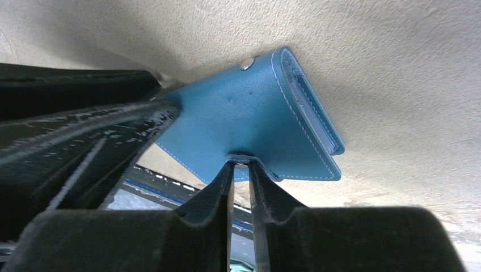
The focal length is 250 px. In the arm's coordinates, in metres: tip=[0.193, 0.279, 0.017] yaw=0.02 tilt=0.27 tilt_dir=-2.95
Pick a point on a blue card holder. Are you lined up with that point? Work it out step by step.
Blue card holder: pixel (254, 118)
Spot straight below the gripper: (242, 165)
Offset right in the picture ≈ 0.006 m
Offset up in the picture ≈ 0.044 m
Picture right, in the arm's axes = (cos(yaw), sin(yaw)) = (cos(0.02), sin(0.02)) = (1.000, 0.020)
Picture up, in the arm's axes = (-sin(yaw), cos(yaw)) = (-0.020, 1.000)
Move = offset right × picture right + offset up × picture up = 0.006 × (1.000, 0.020) + 0.044 × (-0.020, 1.000) = (0.005, 0.044) m
Goal = tip + move = (0.193, 0.279) + (0.005, 0.044) = (0.198, 0.323) m
Distance to move = √(0.005² + 0.044²) = 0.044 m
Lined up (within 0.02 m)? 0.044 ≥ 0.02, so no
